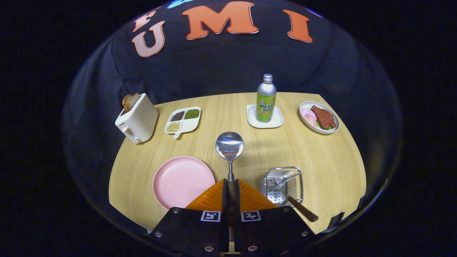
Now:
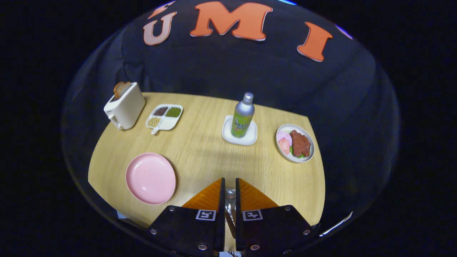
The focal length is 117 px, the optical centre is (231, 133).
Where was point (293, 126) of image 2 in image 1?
[311, 102]
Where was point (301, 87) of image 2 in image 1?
[304, 67]
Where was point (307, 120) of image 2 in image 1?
[319, 96]
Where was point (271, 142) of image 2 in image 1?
[297, 120]
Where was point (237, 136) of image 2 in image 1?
[264, 120]
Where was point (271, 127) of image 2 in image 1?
[291, 108]
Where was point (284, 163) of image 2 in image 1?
[317, 137]
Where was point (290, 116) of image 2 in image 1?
[304, 95]
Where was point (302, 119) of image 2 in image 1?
[315, 96]
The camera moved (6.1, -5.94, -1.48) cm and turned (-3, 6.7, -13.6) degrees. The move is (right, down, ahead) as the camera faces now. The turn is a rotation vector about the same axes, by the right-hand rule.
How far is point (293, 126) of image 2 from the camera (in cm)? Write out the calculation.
Same point in image 1: (311, 102)
Lens distortion: too large to triangulate
Estimated depth ≈ 47.0 cm
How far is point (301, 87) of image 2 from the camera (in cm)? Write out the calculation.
Same point in image 1: (304, 67)
Lens distortion: too large to triangulate
Estimated depth ≈ 49.0 cm
